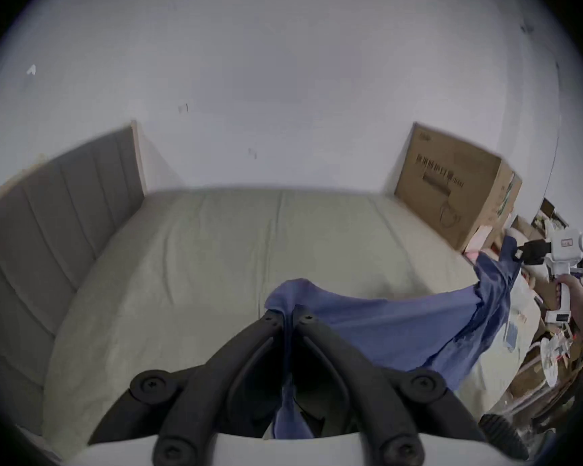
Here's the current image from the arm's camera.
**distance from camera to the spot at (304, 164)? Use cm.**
The depth is 94.6 centimetres.

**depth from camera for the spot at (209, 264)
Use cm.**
I'd say 49.1 centimetres.

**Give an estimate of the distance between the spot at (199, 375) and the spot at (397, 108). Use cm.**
Roughly 125.7 centimetres in a straight line.

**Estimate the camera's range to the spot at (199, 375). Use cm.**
Depth: 4.9 centimetres.

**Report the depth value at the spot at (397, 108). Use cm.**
Its depth is about 82.7 centimetres.

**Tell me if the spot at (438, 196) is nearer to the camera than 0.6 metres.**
no

